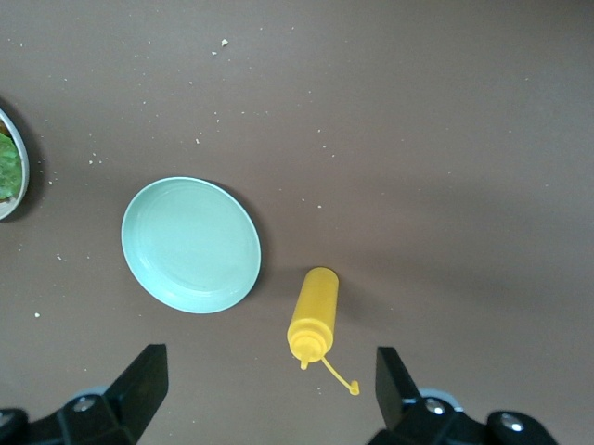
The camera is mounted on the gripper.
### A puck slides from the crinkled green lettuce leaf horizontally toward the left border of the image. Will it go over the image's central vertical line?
no

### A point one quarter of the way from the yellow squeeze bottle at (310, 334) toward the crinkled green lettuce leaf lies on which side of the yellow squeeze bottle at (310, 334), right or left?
left

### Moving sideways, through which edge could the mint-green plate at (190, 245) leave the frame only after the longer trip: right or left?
right

